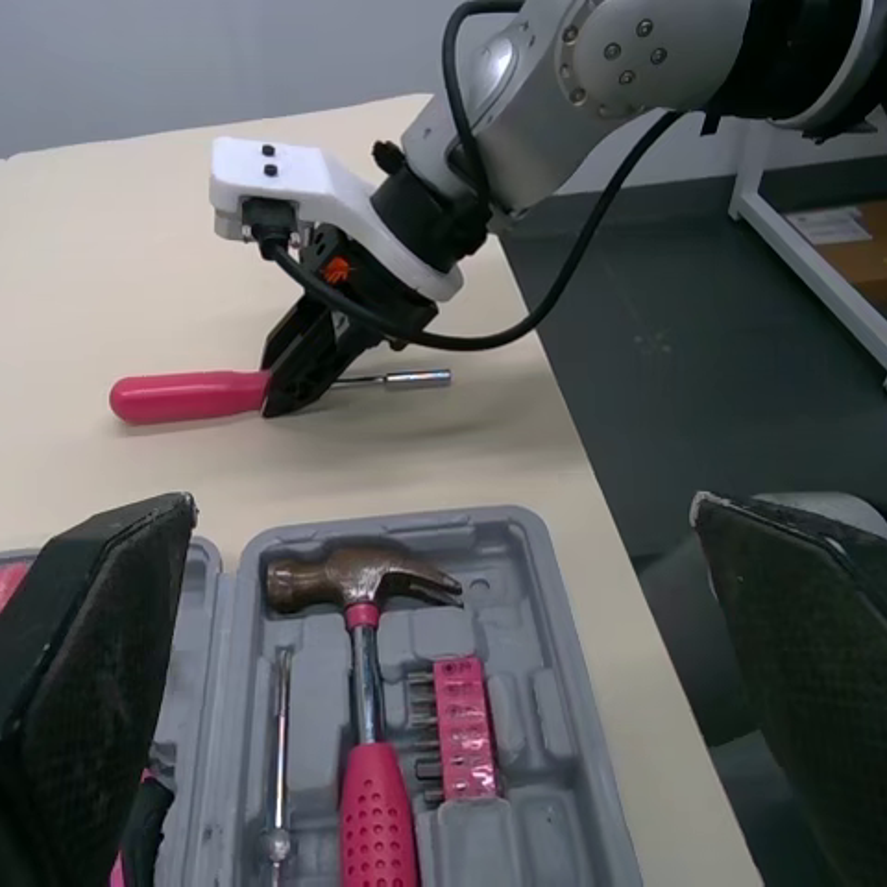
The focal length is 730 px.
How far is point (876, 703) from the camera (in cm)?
6.5
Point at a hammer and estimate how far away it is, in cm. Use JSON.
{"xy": [359, 597], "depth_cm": 26.2}
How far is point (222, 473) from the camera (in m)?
0.341
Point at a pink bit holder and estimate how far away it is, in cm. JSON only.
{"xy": [453, 727], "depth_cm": 22.8}
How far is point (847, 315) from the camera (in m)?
1.375
